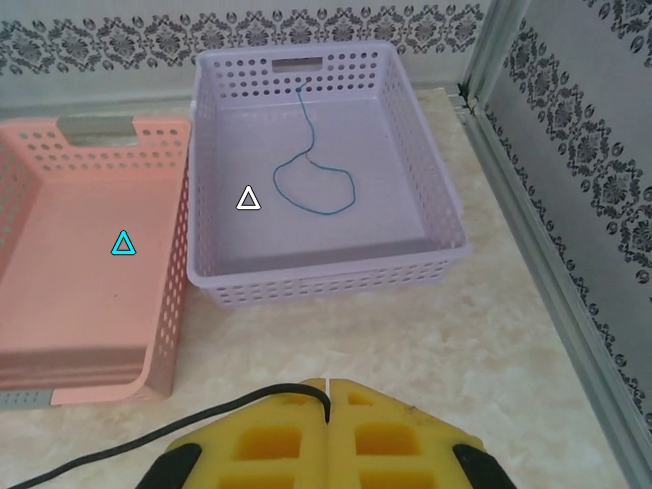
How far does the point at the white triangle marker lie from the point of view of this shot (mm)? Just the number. 478
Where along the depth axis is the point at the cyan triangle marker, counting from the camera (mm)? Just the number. 439
